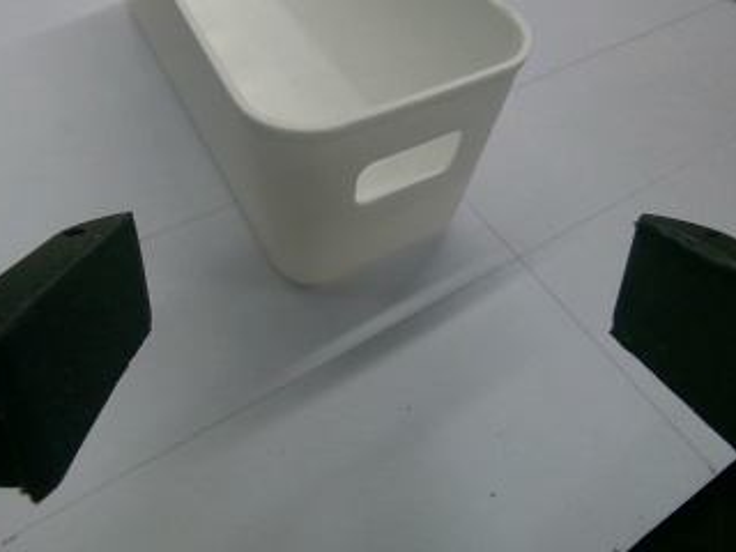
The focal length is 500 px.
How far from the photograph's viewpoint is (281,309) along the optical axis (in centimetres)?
20.4

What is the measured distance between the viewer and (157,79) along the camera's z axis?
27.8 centimetres

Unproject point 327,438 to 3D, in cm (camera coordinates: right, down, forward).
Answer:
(-1.4, 5.8, 17.8)

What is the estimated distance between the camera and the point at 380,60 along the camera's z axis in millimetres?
244

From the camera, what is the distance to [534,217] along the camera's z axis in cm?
24.0

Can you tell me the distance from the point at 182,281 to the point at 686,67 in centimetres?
32.1

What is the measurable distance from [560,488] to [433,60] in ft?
0.56

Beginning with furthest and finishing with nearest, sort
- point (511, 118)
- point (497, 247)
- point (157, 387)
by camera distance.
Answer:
point (511, 118) → point (497, 247) → point (157, 387)

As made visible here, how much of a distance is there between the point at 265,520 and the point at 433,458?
6.1 cm

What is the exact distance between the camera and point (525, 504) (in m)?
0.17

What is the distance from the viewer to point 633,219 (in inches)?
9.58

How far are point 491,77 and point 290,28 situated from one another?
20.0 centimetres

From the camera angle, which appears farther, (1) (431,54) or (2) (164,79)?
(2) (164,79)

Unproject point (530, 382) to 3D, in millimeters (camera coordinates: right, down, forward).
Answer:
(62, 41, 195)

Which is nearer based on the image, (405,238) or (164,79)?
(405,238)

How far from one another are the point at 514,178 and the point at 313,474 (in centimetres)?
17.1

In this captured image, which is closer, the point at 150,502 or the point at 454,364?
the point at 150,502

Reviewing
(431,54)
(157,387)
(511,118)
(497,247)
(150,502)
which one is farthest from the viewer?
(511,118)

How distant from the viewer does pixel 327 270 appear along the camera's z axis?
19.8 centimetres

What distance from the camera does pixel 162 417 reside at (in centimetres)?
17.6

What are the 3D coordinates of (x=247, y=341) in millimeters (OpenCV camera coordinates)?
(-48, 26, 195)

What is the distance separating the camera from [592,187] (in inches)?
9.97

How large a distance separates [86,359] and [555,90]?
293mm
